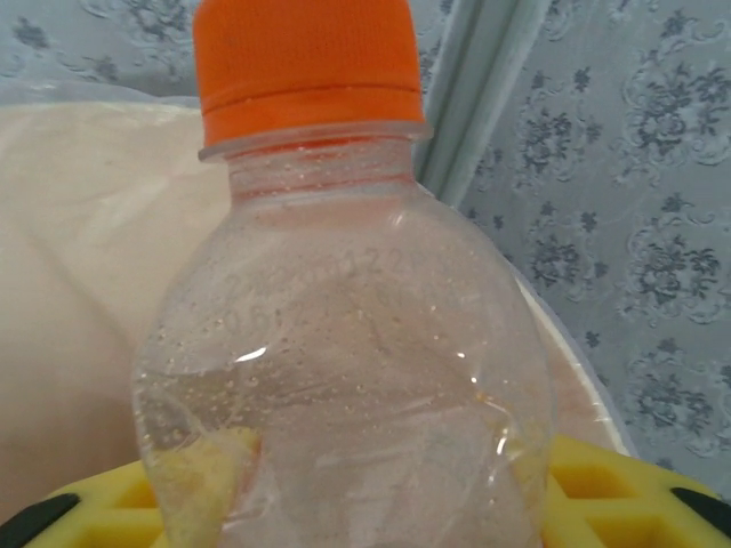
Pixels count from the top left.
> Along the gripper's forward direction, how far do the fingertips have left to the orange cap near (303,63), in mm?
17mm
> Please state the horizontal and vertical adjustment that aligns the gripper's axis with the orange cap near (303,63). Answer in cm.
1.2cm left, 7.2cm up
